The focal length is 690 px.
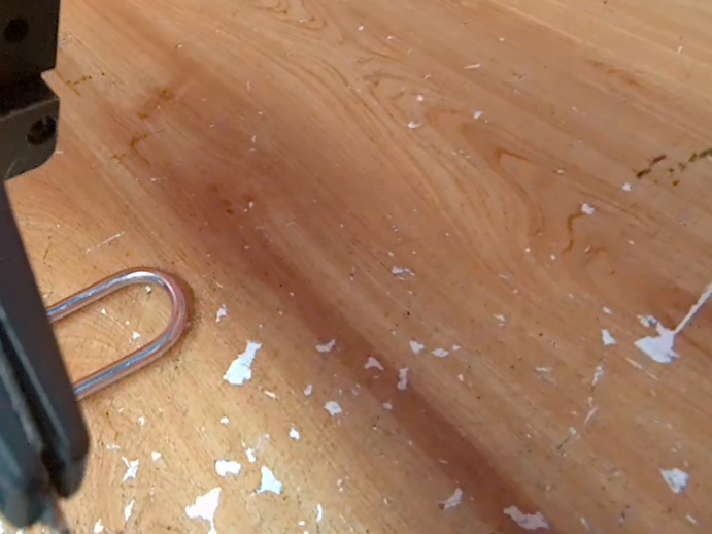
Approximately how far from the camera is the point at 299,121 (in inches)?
14.35

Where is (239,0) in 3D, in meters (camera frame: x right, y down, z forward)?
(-0.070, -0.157, 0.428)

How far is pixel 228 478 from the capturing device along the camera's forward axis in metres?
0.26

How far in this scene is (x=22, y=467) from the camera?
3.05 inches

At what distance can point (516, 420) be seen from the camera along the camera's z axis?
27.7 cm

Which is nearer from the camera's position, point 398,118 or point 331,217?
point 331,217

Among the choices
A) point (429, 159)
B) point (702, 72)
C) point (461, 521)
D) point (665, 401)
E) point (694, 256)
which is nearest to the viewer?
point (461, 521)

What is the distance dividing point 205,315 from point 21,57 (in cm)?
17.2

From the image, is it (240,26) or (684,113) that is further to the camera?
(240,26)

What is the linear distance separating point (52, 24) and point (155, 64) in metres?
0.27

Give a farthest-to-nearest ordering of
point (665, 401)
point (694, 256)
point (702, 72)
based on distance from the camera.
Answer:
point (702, 72)
point (694, 256)
point (665, 401)

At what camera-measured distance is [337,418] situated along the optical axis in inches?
10.83

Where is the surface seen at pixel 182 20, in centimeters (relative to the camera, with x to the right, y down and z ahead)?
(-10.5, -14.6, 42.2)

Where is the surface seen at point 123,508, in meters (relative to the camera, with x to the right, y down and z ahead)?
(-0.084, 0.084, 0.252)

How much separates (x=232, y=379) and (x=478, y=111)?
0.560 feet

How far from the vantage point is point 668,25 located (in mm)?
387

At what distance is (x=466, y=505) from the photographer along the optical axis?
260 mm

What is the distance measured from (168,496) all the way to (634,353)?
6.59 inches

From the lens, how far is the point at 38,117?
0.469ft

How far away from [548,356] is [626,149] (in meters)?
0.10

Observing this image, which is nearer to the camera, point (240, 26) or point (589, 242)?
point (589, 242)

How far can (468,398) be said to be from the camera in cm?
28.0

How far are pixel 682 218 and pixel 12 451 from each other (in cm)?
29.3
